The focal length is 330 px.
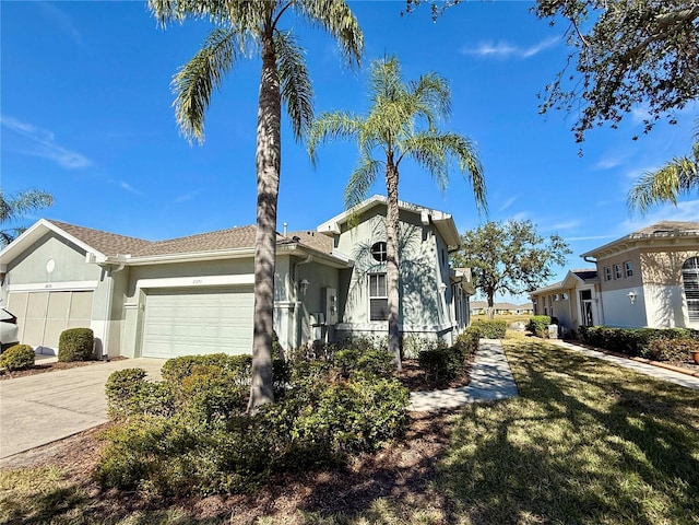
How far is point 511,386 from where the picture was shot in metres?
8.21

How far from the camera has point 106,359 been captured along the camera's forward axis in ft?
38.9

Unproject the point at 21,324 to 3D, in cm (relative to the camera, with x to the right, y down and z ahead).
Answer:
(-1441, 271, 1444)

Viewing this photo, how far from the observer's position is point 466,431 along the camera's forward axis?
5270mm

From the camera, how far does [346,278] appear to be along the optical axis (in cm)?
1359

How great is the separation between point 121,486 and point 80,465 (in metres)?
1.12

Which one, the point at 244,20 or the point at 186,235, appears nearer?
the point at 244,20

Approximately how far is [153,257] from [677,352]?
62.0 feet

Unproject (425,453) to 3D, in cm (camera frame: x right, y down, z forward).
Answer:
(105, 263, 454)

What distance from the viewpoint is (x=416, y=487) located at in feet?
12.1

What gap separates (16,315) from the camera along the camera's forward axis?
14.6 m

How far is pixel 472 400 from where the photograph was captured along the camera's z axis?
6945 mm

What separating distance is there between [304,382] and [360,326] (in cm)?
720

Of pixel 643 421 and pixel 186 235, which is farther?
pixel 186 235

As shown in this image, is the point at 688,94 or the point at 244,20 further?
the point at 688,94

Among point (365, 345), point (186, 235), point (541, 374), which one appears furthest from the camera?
point (186, 235)

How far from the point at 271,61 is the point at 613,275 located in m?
19.0

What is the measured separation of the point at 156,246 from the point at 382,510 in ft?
49.2

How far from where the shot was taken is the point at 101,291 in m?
12.4

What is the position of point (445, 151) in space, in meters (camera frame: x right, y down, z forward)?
(2.73, -3.16, 9.38)

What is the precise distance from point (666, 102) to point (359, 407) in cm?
924

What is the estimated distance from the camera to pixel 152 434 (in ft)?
13.4

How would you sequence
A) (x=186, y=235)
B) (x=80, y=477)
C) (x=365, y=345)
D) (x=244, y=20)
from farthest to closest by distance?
(x=186, y=235), (x=365, y=345), (x=244, y=20), (x=80, y=477)
